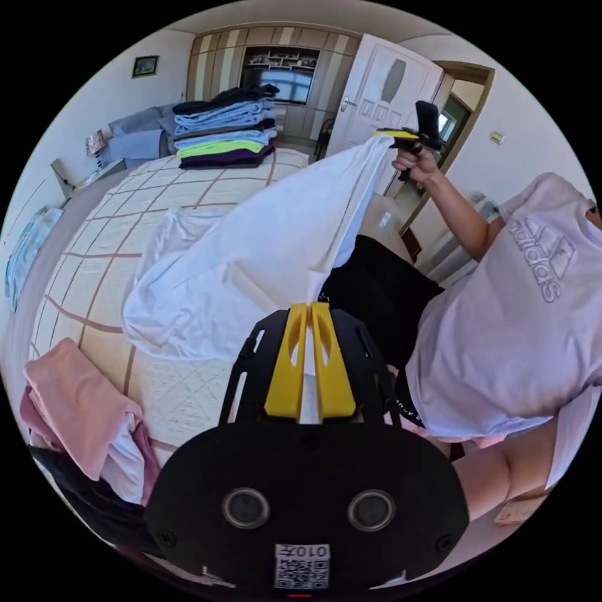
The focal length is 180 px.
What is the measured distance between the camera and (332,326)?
0.330 ft

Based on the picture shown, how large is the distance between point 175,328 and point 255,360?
0.228m

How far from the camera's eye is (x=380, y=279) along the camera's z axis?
411 millimetres

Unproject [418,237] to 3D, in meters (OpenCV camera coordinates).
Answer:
(0.952, -0.569, 1.196)

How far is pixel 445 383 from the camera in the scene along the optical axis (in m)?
0.222

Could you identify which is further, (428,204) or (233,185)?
(428,204)

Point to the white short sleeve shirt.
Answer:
[250, 250]

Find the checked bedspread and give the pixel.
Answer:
(94, 250)

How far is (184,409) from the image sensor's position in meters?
0.182

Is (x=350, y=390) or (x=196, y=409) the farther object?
(x=196, y=409)

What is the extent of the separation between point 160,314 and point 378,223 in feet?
5.844

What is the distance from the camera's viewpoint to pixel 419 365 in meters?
0.283

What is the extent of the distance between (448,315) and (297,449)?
0.332 meters

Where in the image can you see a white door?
(382,94)

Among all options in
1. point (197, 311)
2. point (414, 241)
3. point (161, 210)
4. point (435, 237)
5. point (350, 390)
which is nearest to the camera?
point (350, 390)

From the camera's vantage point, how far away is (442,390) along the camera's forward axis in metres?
0.226

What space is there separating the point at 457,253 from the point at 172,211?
1331mm

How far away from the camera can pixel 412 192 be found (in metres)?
2.237

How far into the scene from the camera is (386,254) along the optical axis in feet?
1.449

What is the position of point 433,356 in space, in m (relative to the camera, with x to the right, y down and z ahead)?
(0.233, 0.089, 0.256)

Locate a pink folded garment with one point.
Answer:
[75, 407]
